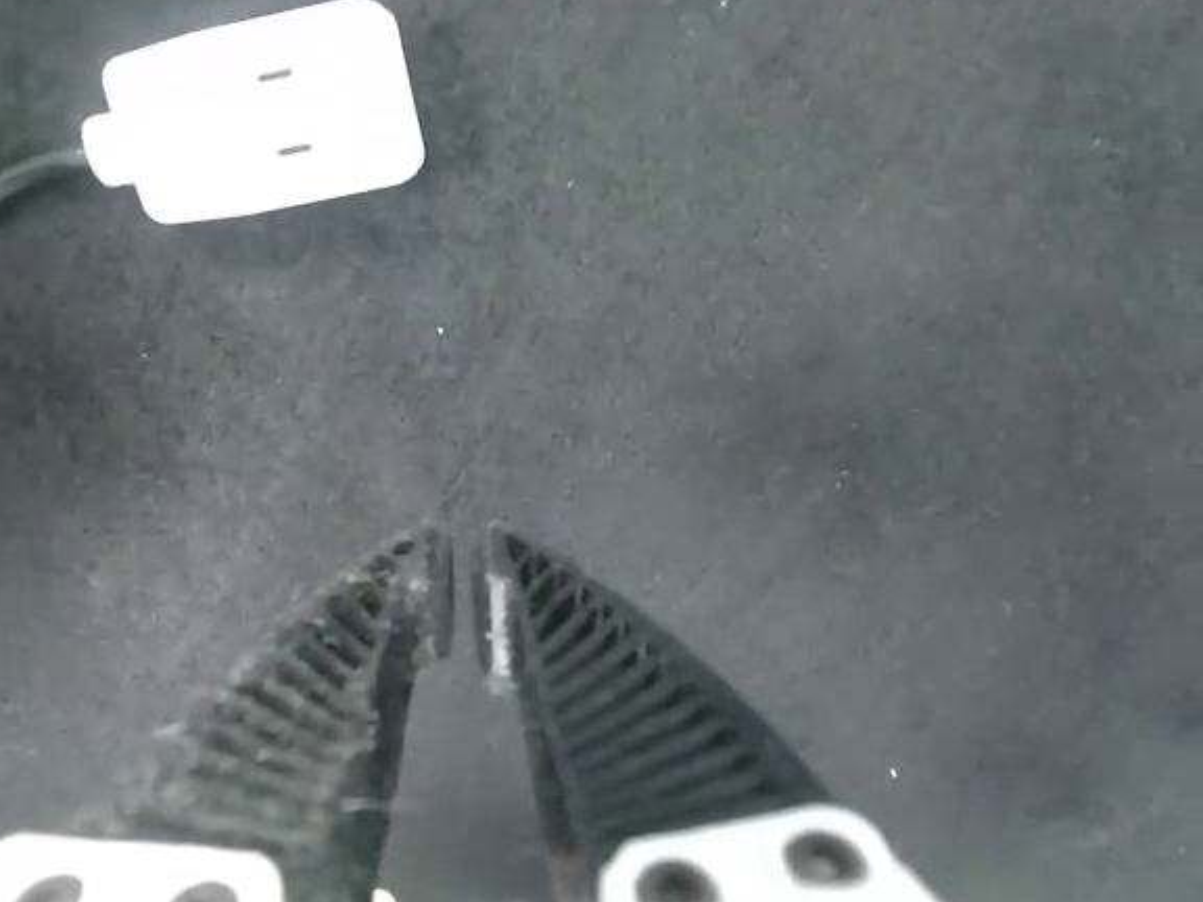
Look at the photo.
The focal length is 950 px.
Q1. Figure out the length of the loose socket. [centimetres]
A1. End to end, the loose socket spans about 5.6 cm.

